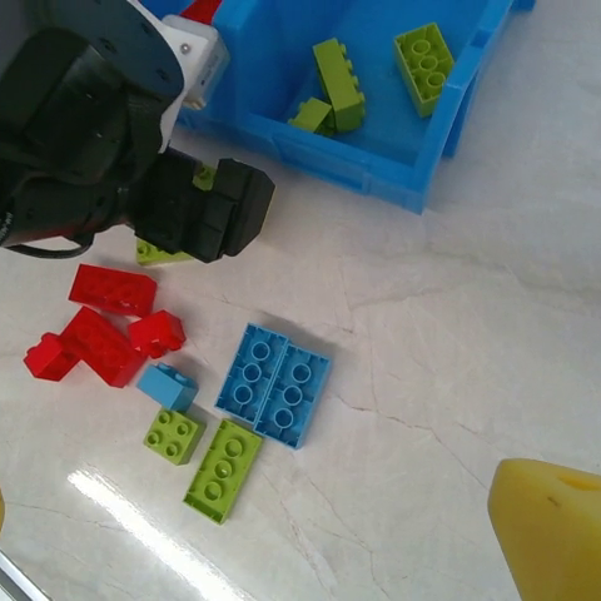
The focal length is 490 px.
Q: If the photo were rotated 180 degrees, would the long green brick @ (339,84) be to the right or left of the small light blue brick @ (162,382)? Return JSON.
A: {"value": "left"}
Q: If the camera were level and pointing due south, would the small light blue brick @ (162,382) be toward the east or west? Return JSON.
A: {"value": "east"}
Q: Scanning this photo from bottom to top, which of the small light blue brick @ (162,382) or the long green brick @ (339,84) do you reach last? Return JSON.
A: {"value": "the long green brick"}
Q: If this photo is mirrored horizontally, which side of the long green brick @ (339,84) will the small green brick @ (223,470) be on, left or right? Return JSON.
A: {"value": "right"}
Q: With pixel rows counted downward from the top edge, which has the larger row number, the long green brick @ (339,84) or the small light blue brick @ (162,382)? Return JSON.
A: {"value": "the small light blue brick"}
